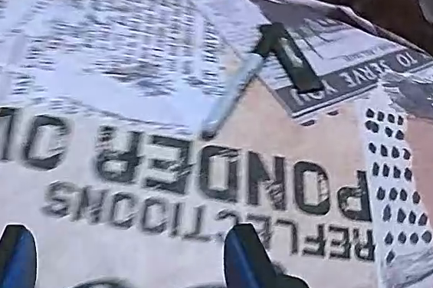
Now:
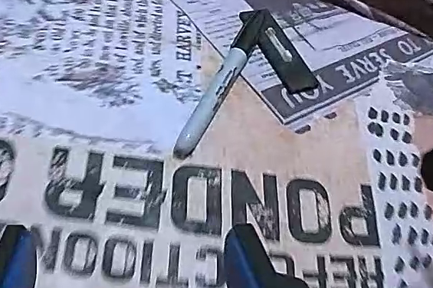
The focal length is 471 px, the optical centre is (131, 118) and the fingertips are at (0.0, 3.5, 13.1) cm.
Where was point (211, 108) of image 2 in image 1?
[232, 101]
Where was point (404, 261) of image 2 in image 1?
[393, 236]
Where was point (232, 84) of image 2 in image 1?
[250, 83]
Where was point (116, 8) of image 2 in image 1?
[153, 17]
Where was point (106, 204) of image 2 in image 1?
[144, 173]
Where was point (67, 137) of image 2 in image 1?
[113, 119]
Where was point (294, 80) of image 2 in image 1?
[303, 82]
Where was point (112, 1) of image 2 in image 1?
[150, 11]
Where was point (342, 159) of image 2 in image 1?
[342, 149]
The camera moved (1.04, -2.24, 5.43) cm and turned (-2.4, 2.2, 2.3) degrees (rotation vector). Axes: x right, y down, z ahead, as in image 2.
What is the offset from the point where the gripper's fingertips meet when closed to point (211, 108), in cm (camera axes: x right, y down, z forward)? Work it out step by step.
Match in image 1: (232, 101)
Lens distortion: small
With the camera's turn undone = (232, 101) rotated by (2.4, -2.2, -2.3) degrees = (212, 78)
Shift in y = 78 - 108 = -30 px
Pixels from centre = 78 - 118 = -40 px
Depth = (focal length * move down - pixels from centre * move ahead) / shift = (471 * (-2.24) - (-40) * 5.43) / (-30) = (-1055.04 - (-217.2)) / (-30) = -837.84 / (-30) = 27.9 cm
Right of the camera = (x - centre x) * depth / focal length = (211 - 131) * 27.9 / 471 = 4.7 cm
Down from the camera = (y - centre y) * depth / focal length = (108 - 118) * 27.9 / 471 = -0.6 cm
From the fingertips = (right, down, depth) - fingertips = (4.7, -0.6, 27.9) - (0.0, 3.5, 13.1) = (4.7, -4.1, 14.8) cm
Would closing now pinch that exact spot? no
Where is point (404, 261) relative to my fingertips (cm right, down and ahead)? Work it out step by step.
Match in image 1: (393, 236)
Lens distortion: too large to triangulate
Depth ~ 23.3 cm
Right of the camera ~ 16.0 cm
Down from the camera ~ 8.4 cm
From the fingertips = (right, down, depth) - fingertips = (16.0, 8.4, 23.3) - (0.0, 3.5, 13.1) = (16.0, 4.9, 10.2) cm
Would closing now pinch that exact spot? no
